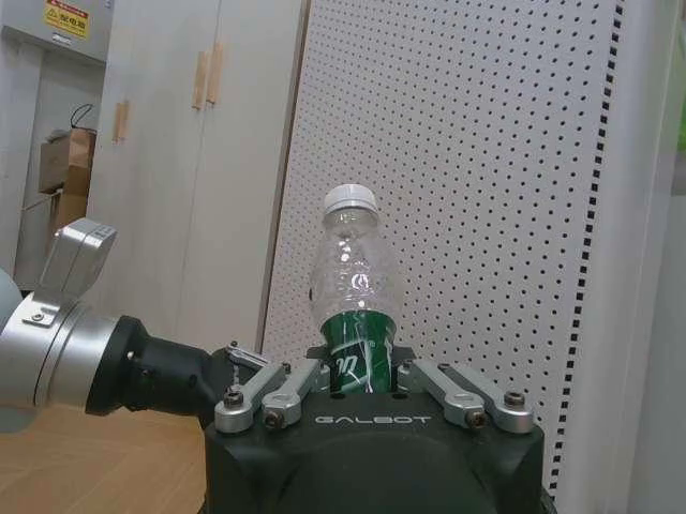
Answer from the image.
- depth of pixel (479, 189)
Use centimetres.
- 50.5 cm.
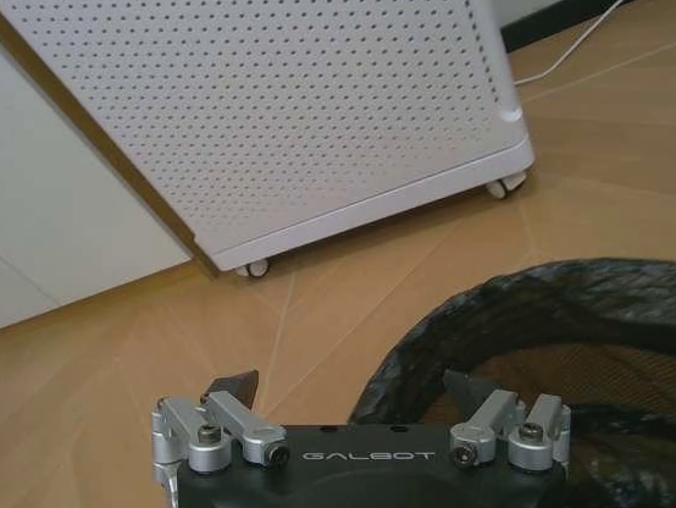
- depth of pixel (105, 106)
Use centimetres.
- 69.5 cm.
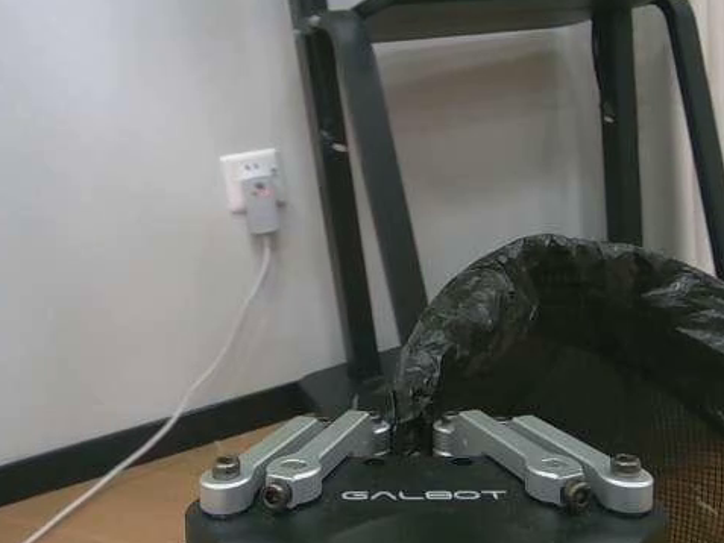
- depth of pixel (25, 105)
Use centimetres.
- 77.9 cm.
